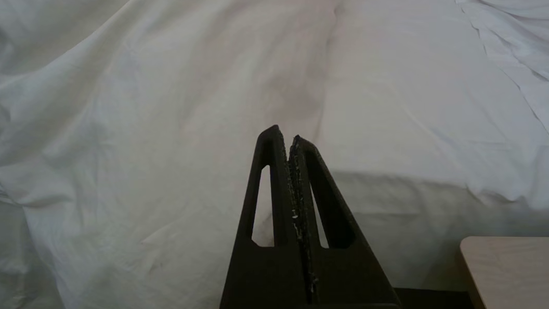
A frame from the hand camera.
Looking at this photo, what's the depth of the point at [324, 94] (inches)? 18.3
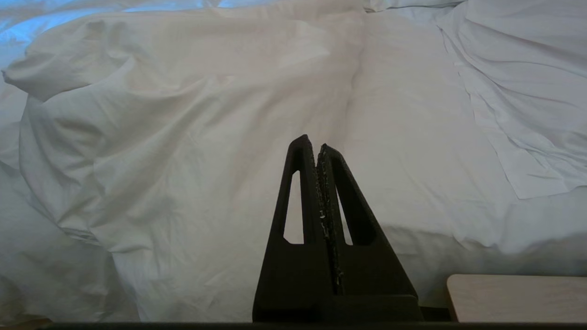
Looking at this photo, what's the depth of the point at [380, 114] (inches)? 24.1
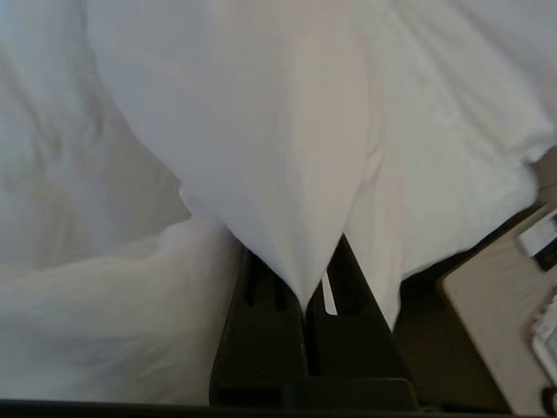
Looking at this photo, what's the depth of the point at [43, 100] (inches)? 15.5
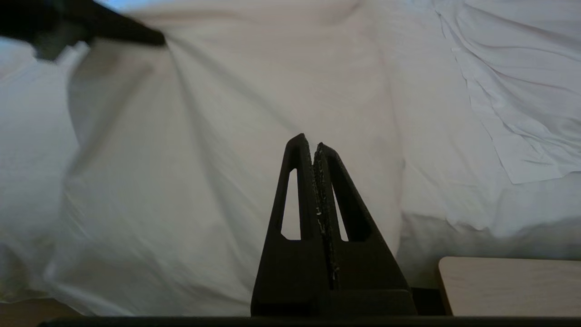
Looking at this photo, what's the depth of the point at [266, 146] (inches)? 15.3
